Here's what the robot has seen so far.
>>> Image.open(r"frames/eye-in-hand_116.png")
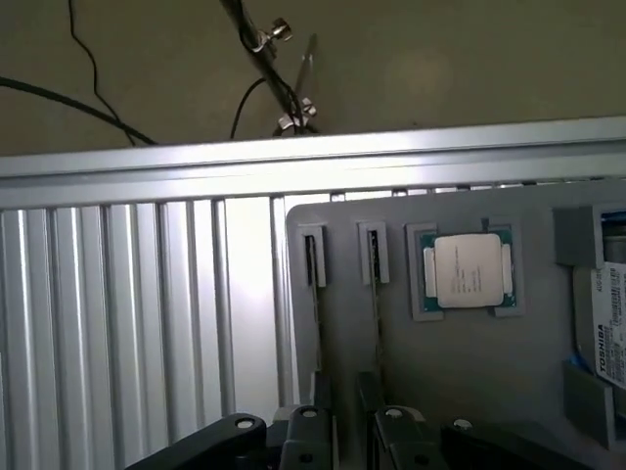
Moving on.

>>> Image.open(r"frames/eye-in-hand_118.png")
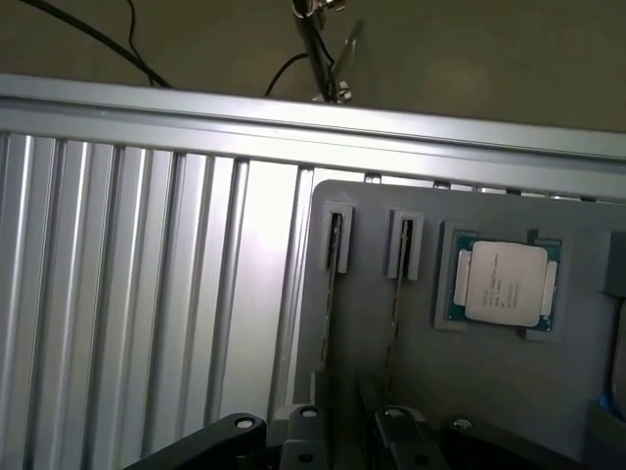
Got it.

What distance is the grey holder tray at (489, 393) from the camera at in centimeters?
21.2 centimeters.

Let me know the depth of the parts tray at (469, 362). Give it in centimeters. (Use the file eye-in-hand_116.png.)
23.4 centimeters.

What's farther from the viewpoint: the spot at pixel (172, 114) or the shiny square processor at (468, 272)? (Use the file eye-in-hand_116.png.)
The spot at pixel (172, 114).

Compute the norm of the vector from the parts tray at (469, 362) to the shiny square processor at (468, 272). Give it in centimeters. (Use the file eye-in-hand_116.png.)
5.8 centimeters.

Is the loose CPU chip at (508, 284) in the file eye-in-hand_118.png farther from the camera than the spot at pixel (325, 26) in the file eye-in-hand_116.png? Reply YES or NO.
NO.

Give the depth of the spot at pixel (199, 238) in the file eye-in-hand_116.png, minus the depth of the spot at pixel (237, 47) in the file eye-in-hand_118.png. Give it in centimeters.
-83.3 centimeters.

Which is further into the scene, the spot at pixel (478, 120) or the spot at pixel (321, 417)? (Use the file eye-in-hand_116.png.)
The spot at pixel (478, 120).

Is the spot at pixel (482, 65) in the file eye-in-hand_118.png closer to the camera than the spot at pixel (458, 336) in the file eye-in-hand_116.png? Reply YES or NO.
NO.

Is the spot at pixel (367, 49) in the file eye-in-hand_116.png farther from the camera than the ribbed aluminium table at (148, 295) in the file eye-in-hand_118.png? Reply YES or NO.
YES.

